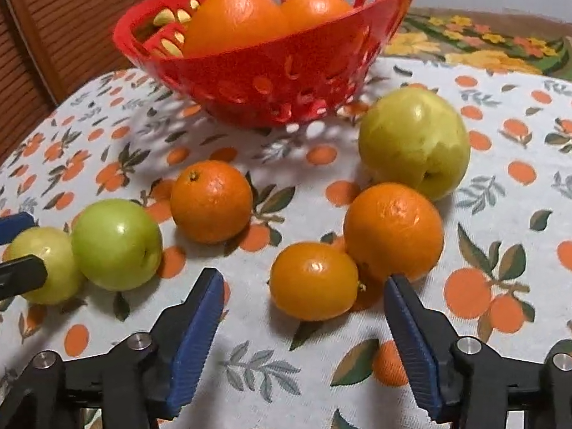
Query: Assuming x increases rightward, does the large yellow-green fruit seen at (x=412, y=136) have a smaller x-coordinate than the image's centre pixel?
Result: no
Query: To push the bigger orange seen at (x=394, y=231) off the nearer of the photo's left and right edges, which side of it do I poke, left or right?
Result: left
Query: If this photo were flipped vertically, which side would the large yellow-green fruit seen at (x=412, y=136) be on, left or right?
Result: right
Query: If a level laser beam moves upward across the image from its bottom, which of the bigger orange seen at (x=394, y=231) or the large yellow-green fruit seen at (x=412, y=136) does it cross first?
Result: the bigger orange
Query: After a 180-degree roll of the camera about its lens axis, is the bigger orange seen at (x=394, y=231) pictured to the right or left of the small orange seen at (x=212, y=198)?
Result: left
